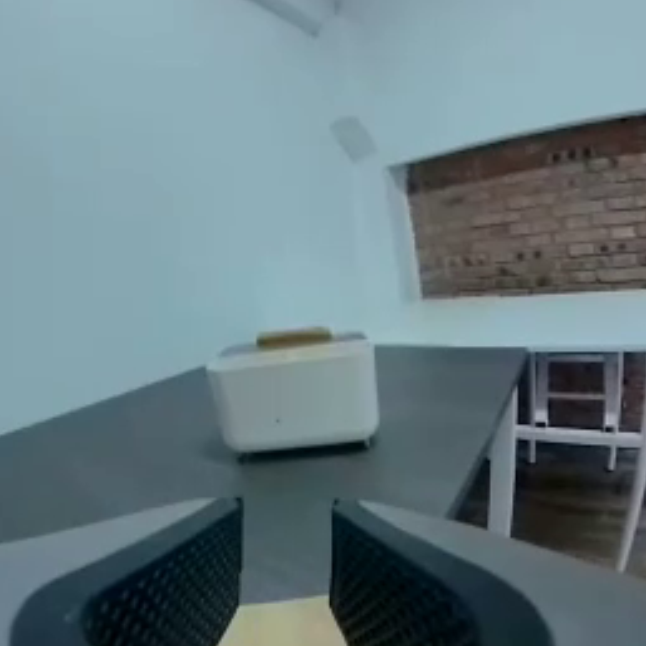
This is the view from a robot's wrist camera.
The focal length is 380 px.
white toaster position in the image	column 295, row 390
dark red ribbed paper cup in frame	NO
